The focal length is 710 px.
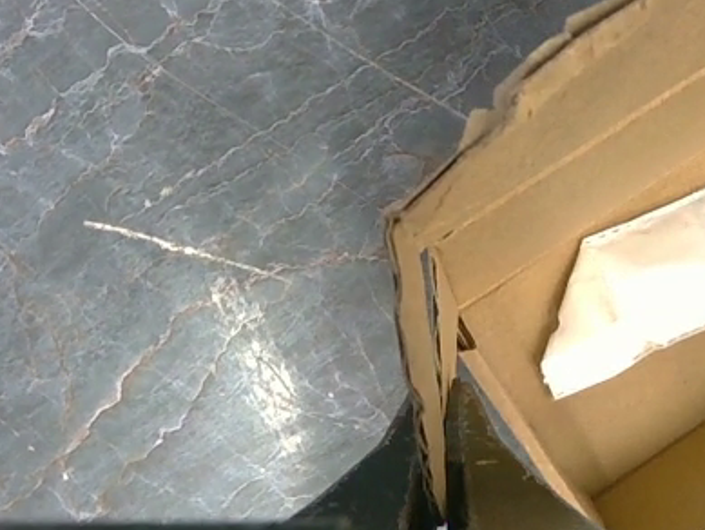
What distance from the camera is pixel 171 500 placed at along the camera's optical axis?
0.255 m

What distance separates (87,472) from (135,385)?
35 millimetres

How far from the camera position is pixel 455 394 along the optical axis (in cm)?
13.4

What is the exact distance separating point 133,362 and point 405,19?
14.6 centimetres

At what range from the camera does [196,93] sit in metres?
0.242

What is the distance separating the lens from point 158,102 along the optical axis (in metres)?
0.243

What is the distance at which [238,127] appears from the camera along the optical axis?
243mm

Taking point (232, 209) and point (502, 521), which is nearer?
point (502, 521)

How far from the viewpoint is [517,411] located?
9.58 inches

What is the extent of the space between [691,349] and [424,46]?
143 mm

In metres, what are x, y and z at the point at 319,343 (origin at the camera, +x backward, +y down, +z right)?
(-0.249, 0.027, -0.011)

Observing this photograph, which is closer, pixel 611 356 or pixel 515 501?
pixel 515 501

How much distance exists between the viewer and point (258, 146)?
0.243 metres

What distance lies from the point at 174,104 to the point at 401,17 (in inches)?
3.10

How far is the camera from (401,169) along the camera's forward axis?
0.243 metres

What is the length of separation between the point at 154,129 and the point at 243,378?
0.087 m

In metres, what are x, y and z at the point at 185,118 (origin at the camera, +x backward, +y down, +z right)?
(-0.243, -0.047, -0.053)

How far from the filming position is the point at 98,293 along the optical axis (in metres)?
0.249

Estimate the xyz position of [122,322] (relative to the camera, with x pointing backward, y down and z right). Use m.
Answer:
(-0.249, 0.020, -0.076)

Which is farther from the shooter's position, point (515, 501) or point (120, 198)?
point (120, 198)

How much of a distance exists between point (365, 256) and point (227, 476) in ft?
0.300
